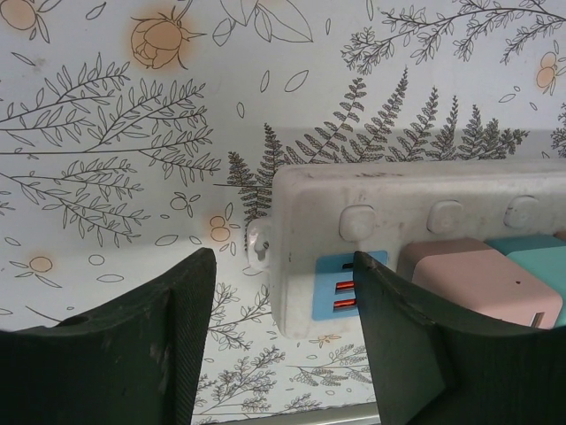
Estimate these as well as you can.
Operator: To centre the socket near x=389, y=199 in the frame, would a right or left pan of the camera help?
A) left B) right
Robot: B
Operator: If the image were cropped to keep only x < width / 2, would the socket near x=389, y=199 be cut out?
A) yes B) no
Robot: A
